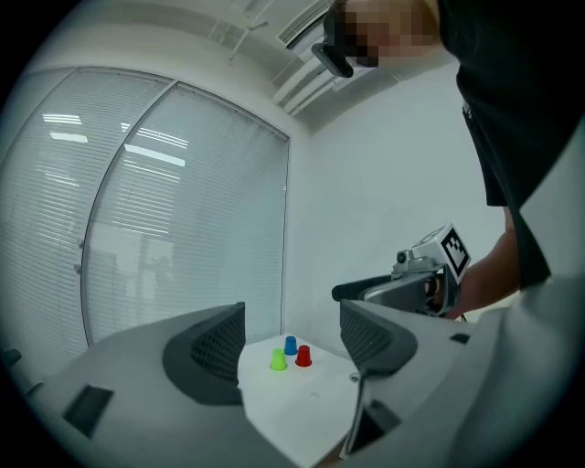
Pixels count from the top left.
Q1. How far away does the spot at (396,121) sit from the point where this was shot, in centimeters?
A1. Approximately 69.1 cm.

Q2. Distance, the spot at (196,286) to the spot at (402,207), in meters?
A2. Approximately 1.128 m.

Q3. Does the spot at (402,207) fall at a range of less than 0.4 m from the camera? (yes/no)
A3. No.

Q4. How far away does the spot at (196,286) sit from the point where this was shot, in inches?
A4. Approximately 21.8 in.

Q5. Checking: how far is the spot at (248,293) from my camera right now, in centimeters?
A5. Approximately 72.1 cm.

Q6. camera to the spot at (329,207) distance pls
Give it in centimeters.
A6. Approximately 96.6 cm.

